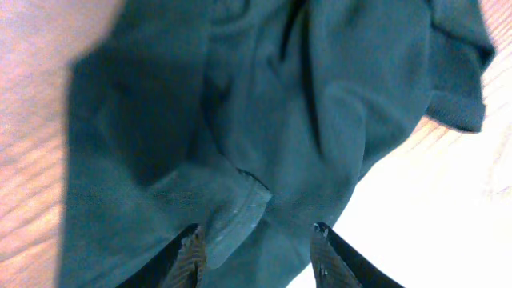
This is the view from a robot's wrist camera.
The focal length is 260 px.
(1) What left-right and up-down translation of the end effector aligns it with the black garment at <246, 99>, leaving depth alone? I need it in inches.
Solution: left: 0.4 in, up: 0.3 in
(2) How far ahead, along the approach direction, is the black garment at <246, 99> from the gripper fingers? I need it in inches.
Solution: 5.8 in
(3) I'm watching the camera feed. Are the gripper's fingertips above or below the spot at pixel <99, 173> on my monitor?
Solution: below
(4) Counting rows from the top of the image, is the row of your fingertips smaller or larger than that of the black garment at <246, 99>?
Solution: larger
